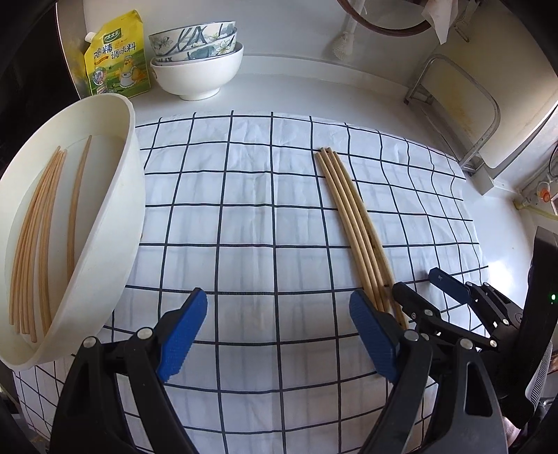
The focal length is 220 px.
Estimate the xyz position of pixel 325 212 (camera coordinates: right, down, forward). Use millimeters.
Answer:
(45, -21, 199)

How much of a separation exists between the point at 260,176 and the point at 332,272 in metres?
0.114

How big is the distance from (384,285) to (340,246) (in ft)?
0.179

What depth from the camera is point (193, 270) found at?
16.0cm

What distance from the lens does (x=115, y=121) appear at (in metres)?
0.159

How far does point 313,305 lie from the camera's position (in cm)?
16.2

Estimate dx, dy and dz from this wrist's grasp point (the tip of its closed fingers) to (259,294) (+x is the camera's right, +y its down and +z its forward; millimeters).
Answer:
(-14, 12, 29)

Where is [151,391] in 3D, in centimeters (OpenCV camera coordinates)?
(-3.9, 4.8, 4.3)

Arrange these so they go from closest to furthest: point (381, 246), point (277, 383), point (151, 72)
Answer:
point (277, 383), point (381, 246), point (151, 72)

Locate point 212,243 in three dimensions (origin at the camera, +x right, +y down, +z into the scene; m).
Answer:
(-0.054, 0.007, 0.171)

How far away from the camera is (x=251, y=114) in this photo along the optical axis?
0.727 feet

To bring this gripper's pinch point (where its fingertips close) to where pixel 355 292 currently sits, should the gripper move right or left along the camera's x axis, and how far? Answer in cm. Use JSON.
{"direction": "right", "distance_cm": 4.3}

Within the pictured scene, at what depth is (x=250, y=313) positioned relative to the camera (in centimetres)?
15.3

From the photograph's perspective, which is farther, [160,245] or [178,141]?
[178,141]

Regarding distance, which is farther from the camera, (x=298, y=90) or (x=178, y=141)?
(x=298, y=90)

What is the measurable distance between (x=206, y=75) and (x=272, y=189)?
17.8 cm

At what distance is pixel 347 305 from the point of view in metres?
0.165

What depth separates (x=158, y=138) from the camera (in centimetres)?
20.7

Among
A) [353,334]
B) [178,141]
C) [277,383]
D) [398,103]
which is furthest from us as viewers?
[398,103]

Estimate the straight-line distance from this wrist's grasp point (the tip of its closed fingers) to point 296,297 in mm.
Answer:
39

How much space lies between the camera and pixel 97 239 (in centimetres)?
8.2

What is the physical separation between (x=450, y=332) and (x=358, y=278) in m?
0.095

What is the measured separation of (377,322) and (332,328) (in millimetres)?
83

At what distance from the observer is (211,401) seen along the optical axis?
0.119 m

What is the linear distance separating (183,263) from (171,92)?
0.788 feet

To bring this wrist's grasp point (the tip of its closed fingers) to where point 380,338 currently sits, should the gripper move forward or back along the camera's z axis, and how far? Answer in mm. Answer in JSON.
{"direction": "back", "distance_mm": 55}

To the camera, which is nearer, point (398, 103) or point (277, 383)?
point (277, 383)
